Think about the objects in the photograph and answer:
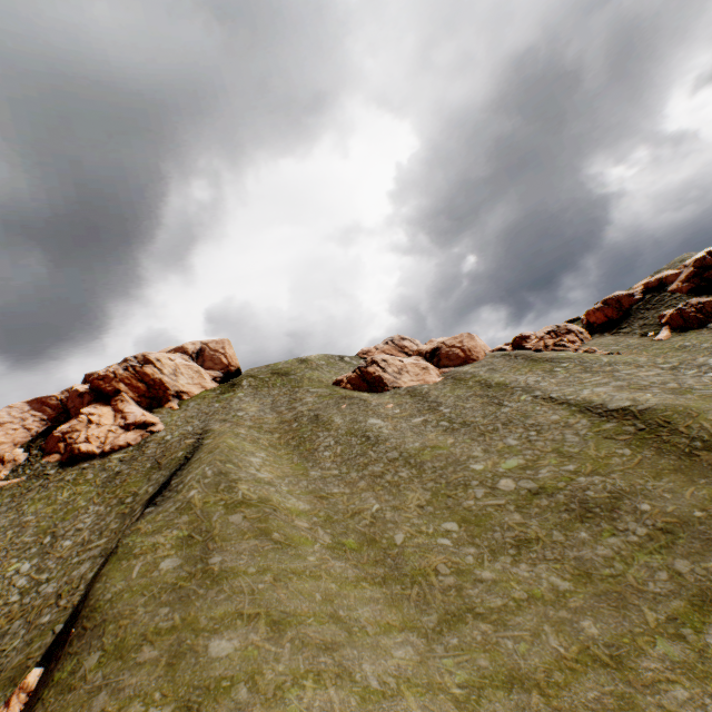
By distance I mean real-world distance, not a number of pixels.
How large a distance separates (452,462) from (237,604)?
19.5m

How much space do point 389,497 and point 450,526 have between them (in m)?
5.54

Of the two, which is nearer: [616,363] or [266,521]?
[266,521]

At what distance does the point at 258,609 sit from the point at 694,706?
16.5 meters

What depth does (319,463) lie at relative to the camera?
1369 inches

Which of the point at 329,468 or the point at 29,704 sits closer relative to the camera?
the point at 29,704

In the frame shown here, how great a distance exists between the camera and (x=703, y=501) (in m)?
19.1

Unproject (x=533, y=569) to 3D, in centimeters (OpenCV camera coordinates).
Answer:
(933, 1120, 1872)

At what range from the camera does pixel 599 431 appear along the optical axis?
93.4 ft

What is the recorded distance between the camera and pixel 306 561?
2070 centimetres

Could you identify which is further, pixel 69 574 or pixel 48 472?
pixel 48 472

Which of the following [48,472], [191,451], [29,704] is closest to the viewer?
[29,704]

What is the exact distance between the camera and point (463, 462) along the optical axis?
3008cm

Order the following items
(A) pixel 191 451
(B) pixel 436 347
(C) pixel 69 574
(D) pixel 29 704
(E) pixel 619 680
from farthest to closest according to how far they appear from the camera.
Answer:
(B) pixel 436 347 → (A) pixel 191 451 → (C) pixel 69 574 → (D) pixel 29 704 → (E) pixel 619 680

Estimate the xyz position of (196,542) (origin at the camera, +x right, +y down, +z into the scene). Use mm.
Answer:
(-9873, 11524, 22016)

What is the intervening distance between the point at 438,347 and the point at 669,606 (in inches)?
1908

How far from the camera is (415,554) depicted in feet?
69.9

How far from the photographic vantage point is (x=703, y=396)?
28.2 metres

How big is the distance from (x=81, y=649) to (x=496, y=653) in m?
18.5

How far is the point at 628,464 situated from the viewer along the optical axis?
78.3ft

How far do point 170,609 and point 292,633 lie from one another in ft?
21.2

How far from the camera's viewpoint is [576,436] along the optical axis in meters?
28.8

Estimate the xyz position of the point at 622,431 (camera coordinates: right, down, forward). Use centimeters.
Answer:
(2035, 573, 2719)
